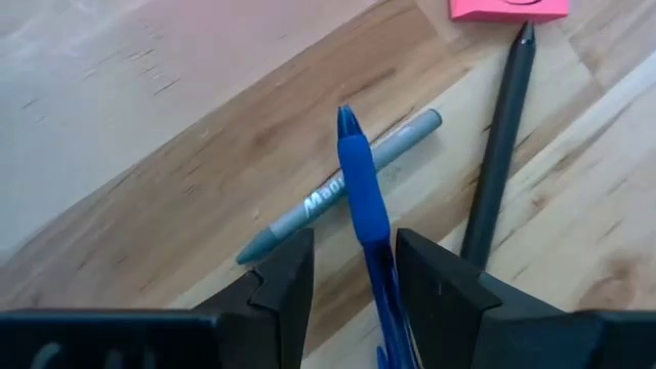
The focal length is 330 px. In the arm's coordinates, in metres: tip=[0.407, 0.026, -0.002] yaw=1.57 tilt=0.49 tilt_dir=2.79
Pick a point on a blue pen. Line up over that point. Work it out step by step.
Blue pen: at (367, 210)
Where the gripper would land: (359, 244)
Gap right in the image ~ 0.002 m
Gap up in the image ~ 0.011 m
Image right, in the arm's axes = (cos(yaw), sin(yaw)) = (cos(1.57), sin(1.57)) = (0.001, 1.000)
Image up, in the arm's axes = (-sin(yaw), cos(yaw)) = (-1.000, 0.001)
Move = gap right * image right + gap up * image up = 0.002 * (0.001, 1.000) + 0.011 * (-1.000, 0.001) = (-0.011, 0.002) m
Target = tip + move = (0.407, 0.026) + (-0.011, 0.002) = (0.396, 0.028) m
Distance to move = sqrt((-0.011)**2 + 0.002**2) = 0.011 m
Already lined up (within 0.02 m)? 0.011 < 0.02, so yes
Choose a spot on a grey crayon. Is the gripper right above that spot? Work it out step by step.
Grey crayon: at (402, 139)
Where the gripper would land: (359, 244)
Gap right in the image ~ 0.018 m
Gap up in the image ~ 0.038 m
Image right, in the arm's axes = (cos(yaw), sin(yaw)) = (cos(1.57), sin(1.57)) = (0.001, 1.000)
Image up, in the arm's axes = (-sin(yaw), cos(yaw)) = (-1.000, 0.001)
Move = gap right * image right + gap up * image up = 0.018 * (0.001, 1.000) + 0.038 * (-1.000, 0.001) = (-0.038, 0.018) m
Target = tip + move = (0.407, 0.026) + (-0.038, 0.018) = (0.369, 0.044) m
Distance to move = sqrt((-0.038)**2 + 0.018**2) = 0.042 m
Lined up (within 0.02 m)? 0.042 >= 0.02, so no
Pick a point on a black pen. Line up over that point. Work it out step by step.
Black pen: at (495, 167)
Where the gripper would land: (359, 244)
Gap right in the image ~ 0.055 m
Gap up in the image ~ 0.028 m
Image right, in the arm's axes = (cos(yaw), sin(yaw)) = (cos(1.57), sin(1.57)) = (0.001, 1.000)
Image up, in the arm's axes = (-sin(yaw), cos(yaw)) = (-1.000, 0.001)
Move = gap right * image right + gap up * image up = 0.055 * (0.001, 1.000) + 0.028 * (-1.000, 0.001) = (-0.028, 0.055) m
Target = tip + move = (0.407, 0.026) + (-0.028, 0.055) = (0.379, 0.081) m
Distance to move = sqrt((-0.028)**2 + 0.055**2) = 0.062 m
Already lined up (within 0.02 m)? 0.062 >= 0.02, so no
